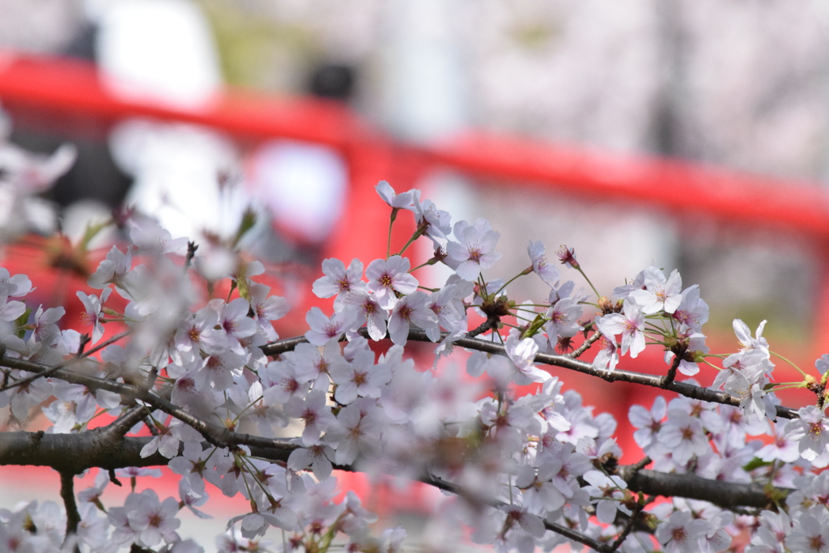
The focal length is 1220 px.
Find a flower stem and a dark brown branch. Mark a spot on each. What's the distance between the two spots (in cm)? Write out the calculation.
Flower stem: at (389, 231), depth ≈ 69.4 cm
Dark brown branch: at (568, 366), depth ≈ 69.4 cm
Gap across the image ≈ 12.7 cm
Depth gap = 69.4 - 69.4 = 0.0 cm
Distance = sqrt(gap across the image^2 + depth gap^2) = sqrt(12.7^2 + 0.0^2) = 12.7 cm
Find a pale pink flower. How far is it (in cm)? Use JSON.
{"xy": [474, 248], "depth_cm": 69.3}
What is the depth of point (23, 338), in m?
0.70
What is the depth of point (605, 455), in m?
0.77
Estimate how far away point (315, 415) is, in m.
0.67
